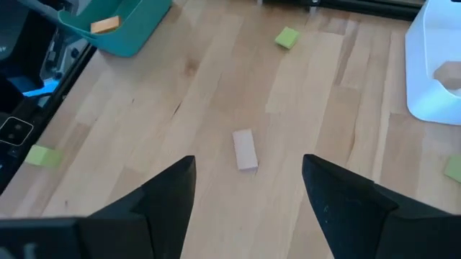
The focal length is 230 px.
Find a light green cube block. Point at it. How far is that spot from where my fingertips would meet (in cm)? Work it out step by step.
Where the fingertips would meet: pixel (252, 168), depth ~ 10.9 cm
Light green cube block: pixel (454, 165), depth ~ 31.8 cm
Ahead = object depth - fingertip depth = 31.8 - 10.9 = 20.9 cm
Right of the fingertips ~ 30.1 cm
Down from the fingertips ~ 3.2 cm
Distance = sqrt(ahead**2 + right**2 + down**2) = sqrt(20.9**2 + 30.1**2 + 3.2**2) = 36.8 cm
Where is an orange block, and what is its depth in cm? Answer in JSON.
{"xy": [106, 25], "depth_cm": 46.0}
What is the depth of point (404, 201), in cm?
6.4
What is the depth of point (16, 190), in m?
0.392
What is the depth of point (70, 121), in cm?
42.9
